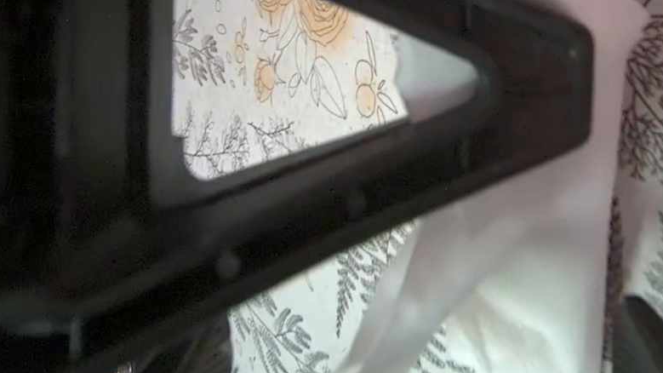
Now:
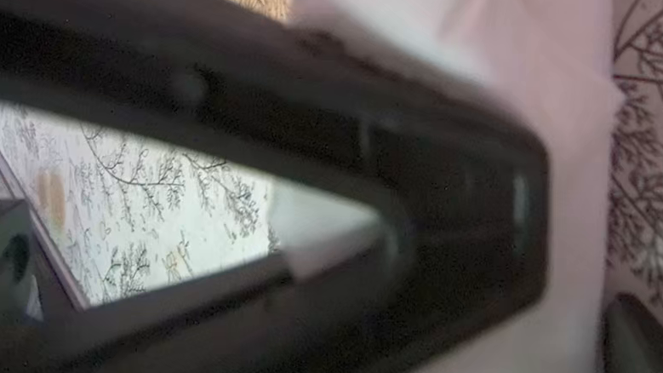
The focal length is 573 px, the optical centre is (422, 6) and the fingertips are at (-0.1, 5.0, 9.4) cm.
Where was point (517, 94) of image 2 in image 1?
[572, 2]
